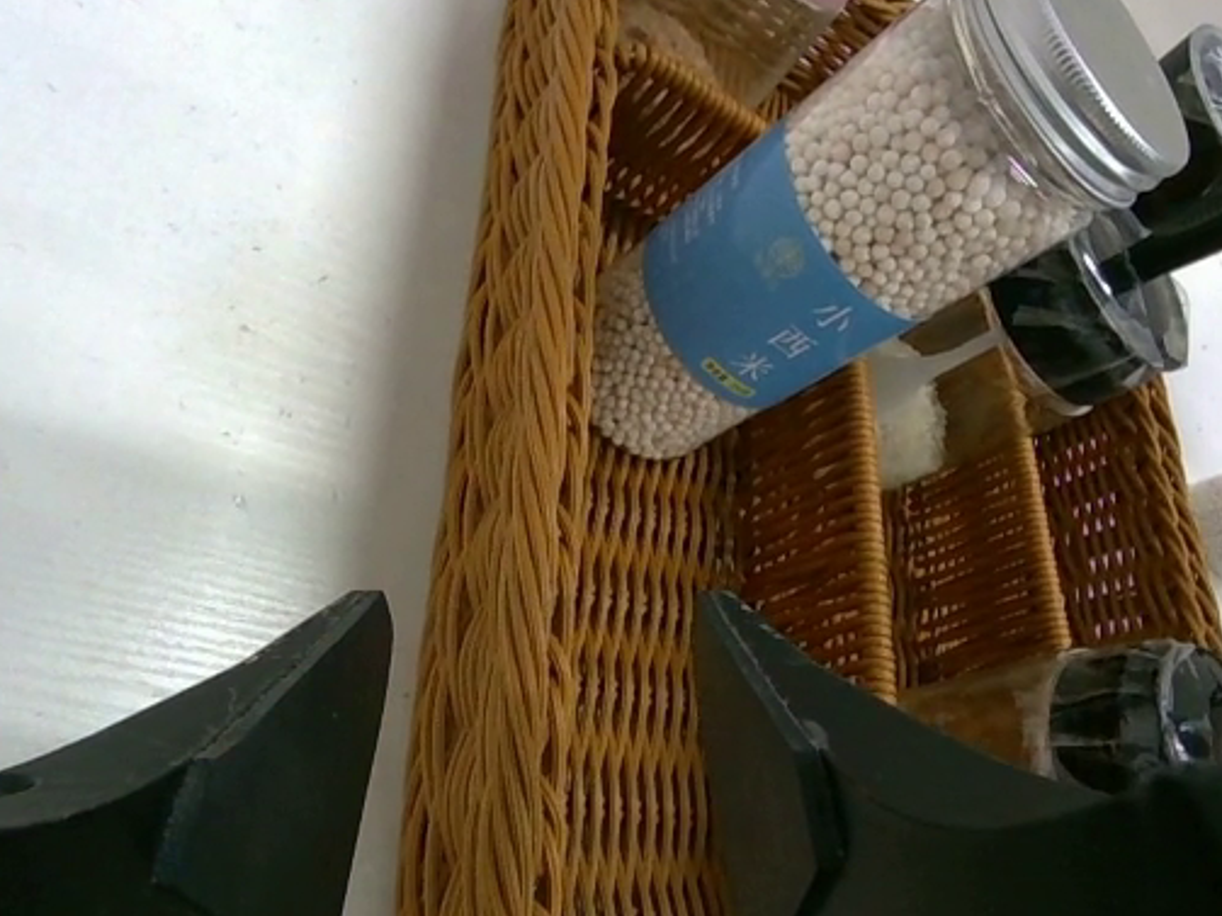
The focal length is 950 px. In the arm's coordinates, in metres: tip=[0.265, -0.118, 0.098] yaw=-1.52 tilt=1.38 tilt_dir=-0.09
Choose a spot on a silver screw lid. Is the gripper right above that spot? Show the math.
Silver screw lid: pixel (1089, 61)
Where the gripper would land: (333, 716)
Gap right in the picture ≈ 0.067 m
Gap up in the picture ≈ 0.096 m
Picture right, in the arm's axes = (cos(yaw), sin(yaw)) = (cos(-1.52), sin(-1.52)) = (0.051, -0.999)
Picture up, in the arm's axes = (-sin(yaw), cos(yaw)) = (0.999, 0.051)
Move = gap right · picture right + gap up · picture up = 0.067 · (0.051, -0.999) + 0.096 · (0.999, 0.051) = (0.099, -0.062) m
Target = tip + move = (0.265, -0.118) + (0.099, -0.062) = (0.364, -0.180) m
Distance to move = √(0.099² + (-0.062)²) = 0.117 m
Lined up (within 0.02 m)? 0.117 ≥ 0.02, so no
